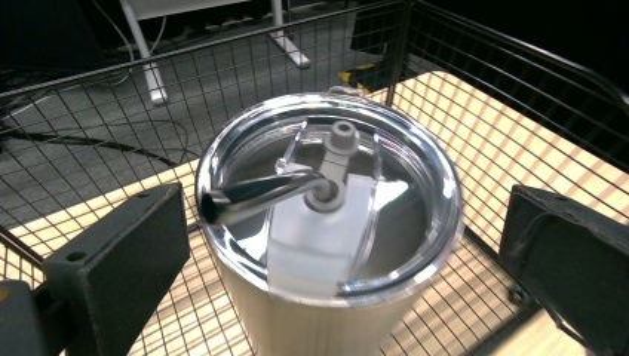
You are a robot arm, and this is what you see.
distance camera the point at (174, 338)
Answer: 0.23 m or so.
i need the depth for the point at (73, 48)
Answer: 1.40 m or so.
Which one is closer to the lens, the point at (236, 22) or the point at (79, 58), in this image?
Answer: The point at (79, 58), I think.
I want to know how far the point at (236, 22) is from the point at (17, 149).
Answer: I get 1.48 m.
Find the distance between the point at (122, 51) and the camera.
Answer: Roughly 1.81 m from the viewpoint.
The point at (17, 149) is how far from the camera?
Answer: Estimated at 1.30 m.
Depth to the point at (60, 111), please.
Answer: Approximately 1.47 m.
